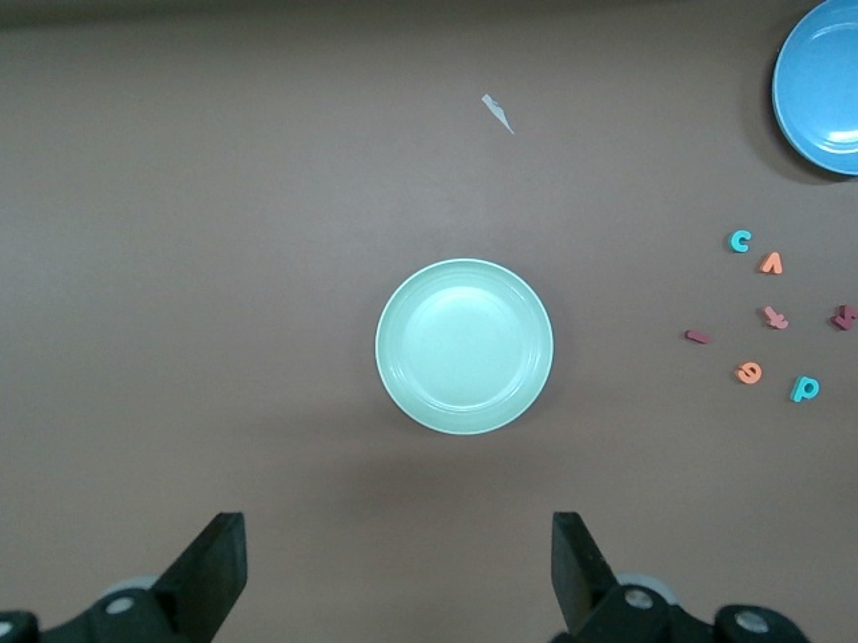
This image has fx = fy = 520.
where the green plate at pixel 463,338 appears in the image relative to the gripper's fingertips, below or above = above
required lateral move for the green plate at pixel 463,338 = right
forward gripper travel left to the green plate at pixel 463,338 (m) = 0.436
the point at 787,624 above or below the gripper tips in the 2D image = below
